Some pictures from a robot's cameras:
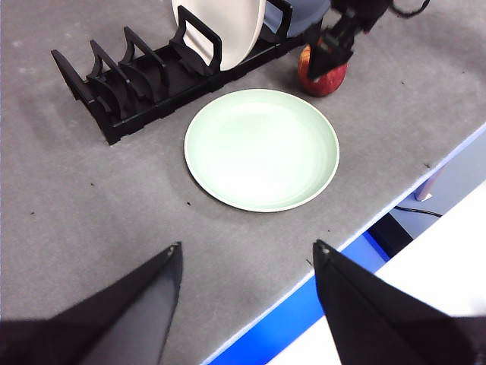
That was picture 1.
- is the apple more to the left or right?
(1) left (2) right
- (2)
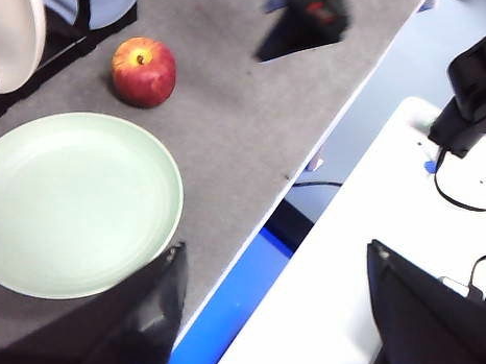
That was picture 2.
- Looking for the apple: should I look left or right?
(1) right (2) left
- (2)
